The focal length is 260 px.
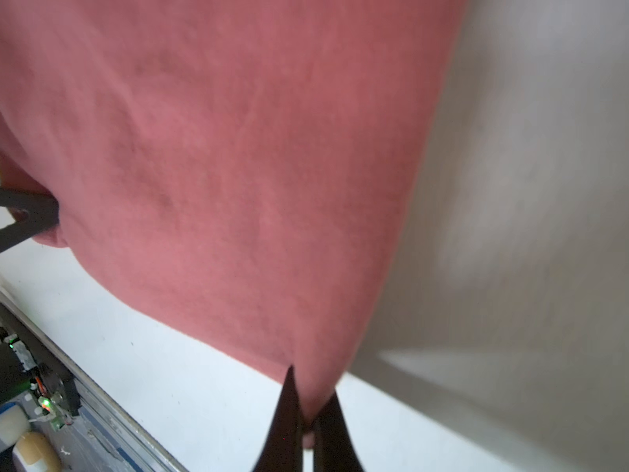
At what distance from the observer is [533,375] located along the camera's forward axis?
7.1cm

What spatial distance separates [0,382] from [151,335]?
325 millimetres

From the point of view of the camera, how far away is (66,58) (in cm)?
8.2

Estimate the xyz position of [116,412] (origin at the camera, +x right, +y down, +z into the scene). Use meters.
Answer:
(-0.192, 0.159, 0.250)

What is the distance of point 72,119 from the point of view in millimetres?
93

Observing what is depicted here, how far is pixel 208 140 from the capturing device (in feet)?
0.221

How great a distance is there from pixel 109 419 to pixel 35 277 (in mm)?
156

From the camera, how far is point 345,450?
0.202 feet

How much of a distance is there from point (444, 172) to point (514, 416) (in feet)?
0.223

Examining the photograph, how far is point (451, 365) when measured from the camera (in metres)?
0.080

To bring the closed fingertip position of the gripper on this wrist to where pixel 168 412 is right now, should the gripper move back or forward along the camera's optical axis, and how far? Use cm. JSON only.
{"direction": "forward", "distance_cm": 10.2}

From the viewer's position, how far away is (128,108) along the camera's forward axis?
0.076m

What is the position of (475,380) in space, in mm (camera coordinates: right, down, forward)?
(46, 39, 78)

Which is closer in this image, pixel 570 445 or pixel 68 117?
pixel 570 445

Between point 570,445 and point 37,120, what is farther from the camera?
point 37,120

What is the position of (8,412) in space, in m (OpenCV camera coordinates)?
(-0.612, 0.329, 0.512)

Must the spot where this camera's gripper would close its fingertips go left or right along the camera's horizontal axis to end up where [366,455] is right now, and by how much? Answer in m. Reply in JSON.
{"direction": "right", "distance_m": 0.025}

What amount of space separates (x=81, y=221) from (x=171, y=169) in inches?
3.37

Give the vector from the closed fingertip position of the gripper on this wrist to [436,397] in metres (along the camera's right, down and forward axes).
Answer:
(0.043, -0.001, -0.009)

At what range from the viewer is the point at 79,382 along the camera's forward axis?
0.945 feet

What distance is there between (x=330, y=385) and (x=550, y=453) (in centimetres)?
6.1

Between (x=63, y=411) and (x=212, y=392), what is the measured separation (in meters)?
0.312

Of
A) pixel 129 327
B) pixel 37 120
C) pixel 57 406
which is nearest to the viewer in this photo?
pixel 37 120

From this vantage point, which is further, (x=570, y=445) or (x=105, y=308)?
(x=105, y=308)

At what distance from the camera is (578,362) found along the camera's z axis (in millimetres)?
65

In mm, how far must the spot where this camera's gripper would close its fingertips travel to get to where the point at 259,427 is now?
74

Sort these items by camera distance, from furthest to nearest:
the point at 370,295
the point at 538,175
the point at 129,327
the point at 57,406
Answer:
the point at 57,406 > the point at 129,327 > the point at 370,295 > the point at 538,175
